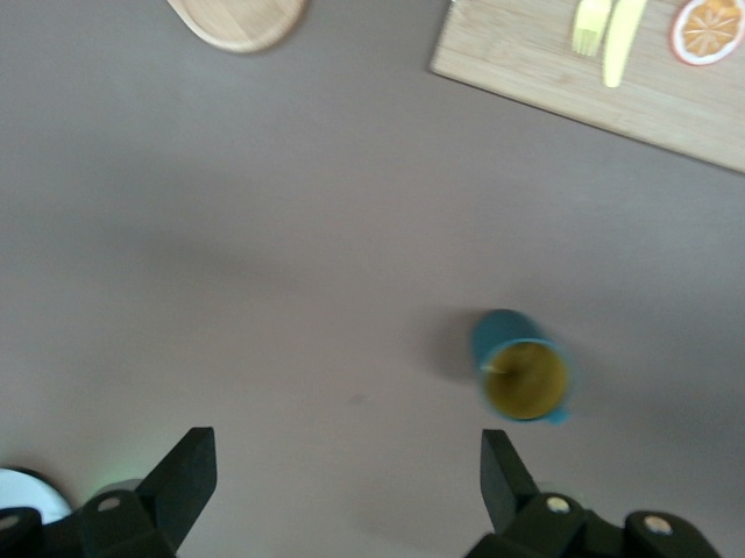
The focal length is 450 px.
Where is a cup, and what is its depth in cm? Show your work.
Pixel: (524, 371)
Edges: (521, 313), (521, 420)
Size in pixels = 420 − 313 = 107 px
True size ≈ 11.0 cm
Depth = focal length × true size ÷ size in pixels = 450 × 11.0 ÷ 107 = 46.3 cm
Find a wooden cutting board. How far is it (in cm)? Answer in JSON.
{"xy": [505, 47], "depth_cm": 41.6}
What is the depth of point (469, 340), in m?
0.495
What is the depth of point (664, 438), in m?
0.502
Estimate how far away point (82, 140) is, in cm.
48.3
